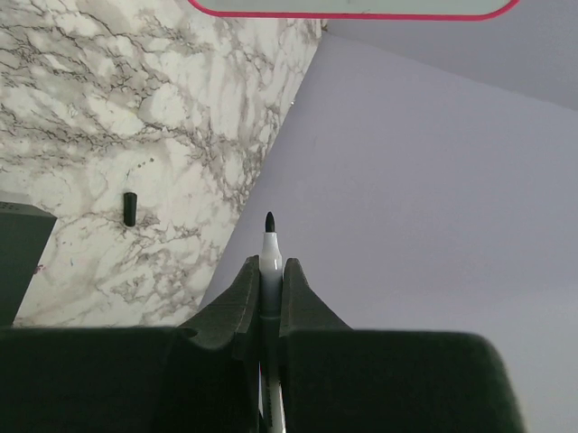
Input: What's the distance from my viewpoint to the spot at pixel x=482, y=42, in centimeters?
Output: 66.2 cm.
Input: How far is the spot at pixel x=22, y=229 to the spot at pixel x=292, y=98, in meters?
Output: 0.621 m.
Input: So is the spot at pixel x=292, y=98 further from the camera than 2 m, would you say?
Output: No.
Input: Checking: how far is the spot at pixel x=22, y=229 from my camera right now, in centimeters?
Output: 24.8 cm.
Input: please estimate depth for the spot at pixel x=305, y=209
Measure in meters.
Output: 0.776 m.
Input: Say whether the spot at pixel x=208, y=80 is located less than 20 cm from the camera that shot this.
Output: No.
